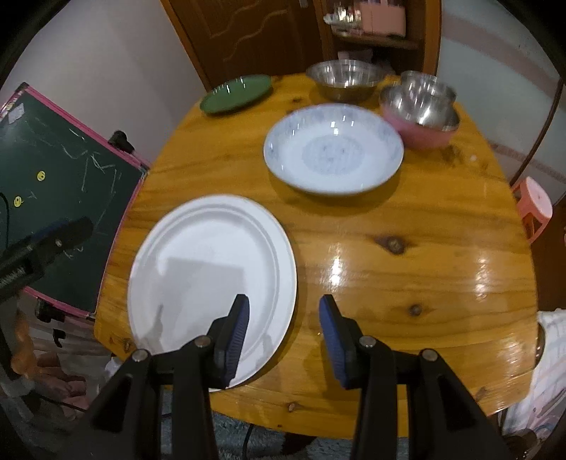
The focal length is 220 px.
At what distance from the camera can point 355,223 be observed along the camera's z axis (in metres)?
0.224

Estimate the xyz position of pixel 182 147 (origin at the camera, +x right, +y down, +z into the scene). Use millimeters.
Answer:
(-201, -192, 367)

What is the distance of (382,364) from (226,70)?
164.2 cm

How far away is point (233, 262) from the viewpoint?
0.231m

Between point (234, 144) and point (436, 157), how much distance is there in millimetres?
319

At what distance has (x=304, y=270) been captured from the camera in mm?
215

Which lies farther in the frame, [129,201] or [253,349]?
[129,201]

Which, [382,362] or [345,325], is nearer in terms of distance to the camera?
[382,362]

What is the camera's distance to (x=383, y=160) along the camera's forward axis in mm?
237

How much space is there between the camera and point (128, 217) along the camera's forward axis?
323mm

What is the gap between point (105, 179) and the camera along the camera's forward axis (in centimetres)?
46.4

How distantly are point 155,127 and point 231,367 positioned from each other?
4.095 feet

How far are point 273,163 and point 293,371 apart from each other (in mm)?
230

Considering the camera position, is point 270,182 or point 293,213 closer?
point 293,213

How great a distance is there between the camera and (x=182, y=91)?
0.994m

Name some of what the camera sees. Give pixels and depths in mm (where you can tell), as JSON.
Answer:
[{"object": "wooden table", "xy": [407, 226], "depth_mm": 208}, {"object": "blue-patterned shallow bowl", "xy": [334, 149], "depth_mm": 266}, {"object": "pink bowl", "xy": [419, 120]}, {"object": "large steel bowl", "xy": [345, 83]}, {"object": "green plate", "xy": [235, 94], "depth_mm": 412}]

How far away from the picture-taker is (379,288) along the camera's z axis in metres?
0.191

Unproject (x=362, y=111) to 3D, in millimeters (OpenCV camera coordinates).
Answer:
(116, -194, 259)
